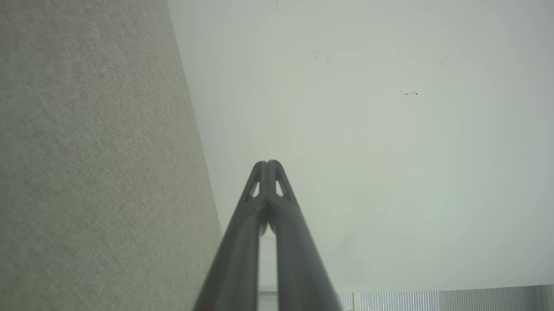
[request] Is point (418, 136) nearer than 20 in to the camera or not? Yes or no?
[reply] no
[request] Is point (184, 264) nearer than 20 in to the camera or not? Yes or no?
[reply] yes
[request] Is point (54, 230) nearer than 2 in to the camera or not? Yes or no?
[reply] no
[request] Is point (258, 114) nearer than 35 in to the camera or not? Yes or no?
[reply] yes
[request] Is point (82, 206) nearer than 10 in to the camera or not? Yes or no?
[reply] yes
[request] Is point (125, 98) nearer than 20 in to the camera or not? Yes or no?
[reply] yes
